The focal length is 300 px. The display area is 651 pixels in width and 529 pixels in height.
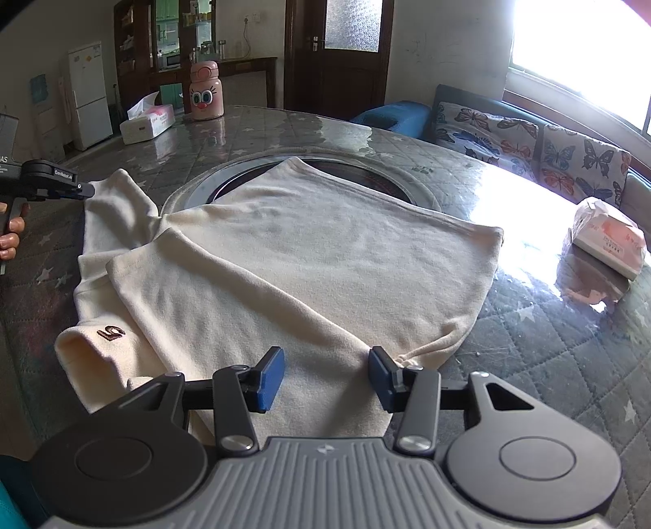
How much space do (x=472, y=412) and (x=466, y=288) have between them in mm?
173

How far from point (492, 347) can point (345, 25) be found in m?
2.670

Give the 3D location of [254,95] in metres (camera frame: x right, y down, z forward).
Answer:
(-0.579, -1.543, 2.116)

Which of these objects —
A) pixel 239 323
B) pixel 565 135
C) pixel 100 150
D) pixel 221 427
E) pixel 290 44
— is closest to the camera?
pixel 221 427

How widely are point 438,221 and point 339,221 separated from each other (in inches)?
4.11

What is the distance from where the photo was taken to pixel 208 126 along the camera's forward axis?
56.7 cm

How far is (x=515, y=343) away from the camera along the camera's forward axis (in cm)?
19.2

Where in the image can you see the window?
[578, 61]

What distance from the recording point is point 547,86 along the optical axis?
148.3 centimetres

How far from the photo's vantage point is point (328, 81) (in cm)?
204.5

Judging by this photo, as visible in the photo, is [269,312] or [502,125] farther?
[502,125]

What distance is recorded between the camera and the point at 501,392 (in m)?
0.074

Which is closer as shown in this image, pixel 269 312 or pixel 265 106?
pixel 269 312

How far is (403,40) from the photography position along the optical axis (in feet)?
4.800

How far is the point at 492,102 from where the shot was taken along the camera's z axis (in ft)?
4.417

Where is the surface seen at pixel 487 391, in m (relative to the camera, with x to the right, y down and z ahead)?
(0.050, 0.033, 0.079)

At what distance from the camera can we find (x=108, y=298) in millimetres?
193

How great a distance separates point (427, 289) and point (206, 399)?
0.600 feet
